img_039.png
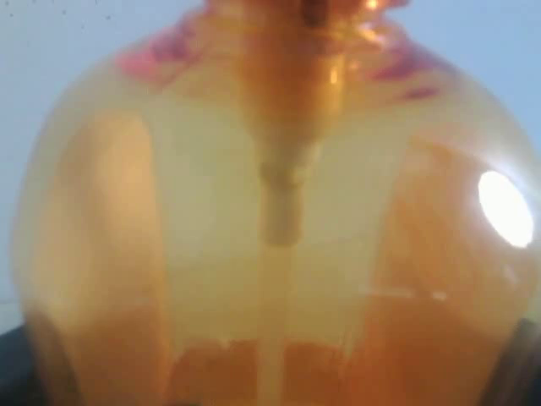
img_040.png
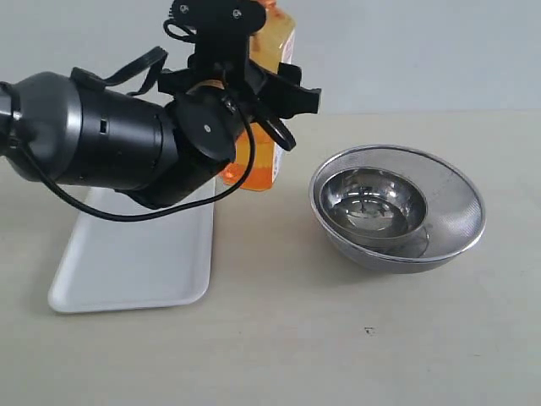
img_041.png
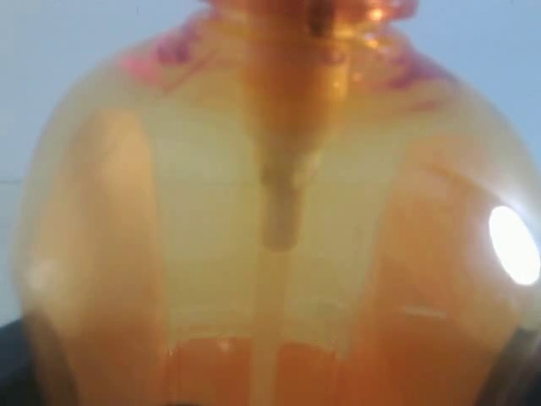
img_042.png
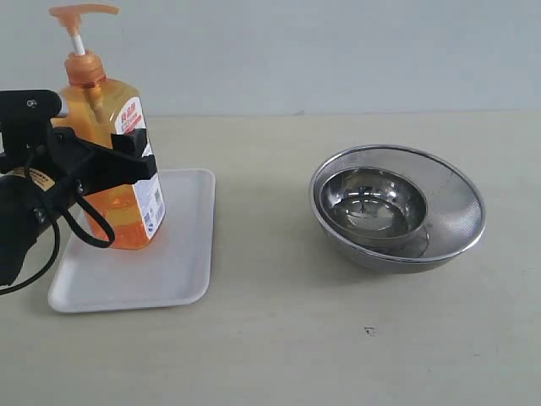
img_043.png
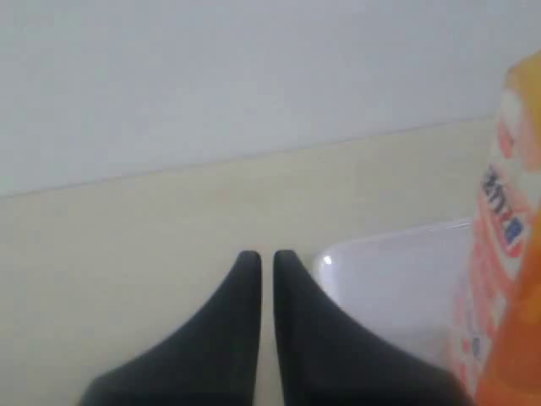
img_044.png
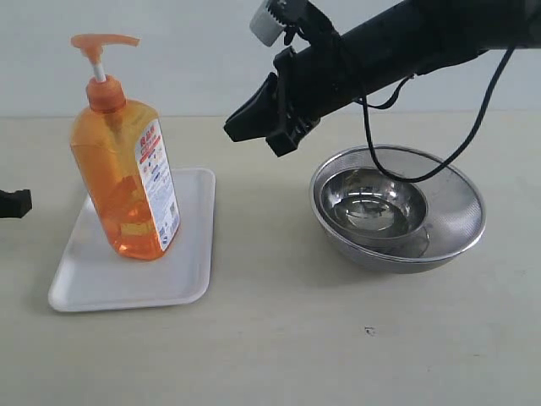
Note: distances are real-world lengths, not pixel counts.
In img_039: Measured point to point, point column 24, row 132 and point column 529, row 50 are 48.1 cm apart.
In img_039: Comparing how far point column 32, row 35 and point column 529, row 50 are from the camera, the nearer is point column 32, row 35.
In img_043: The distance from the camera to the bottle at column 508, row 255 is 17.9 cm.
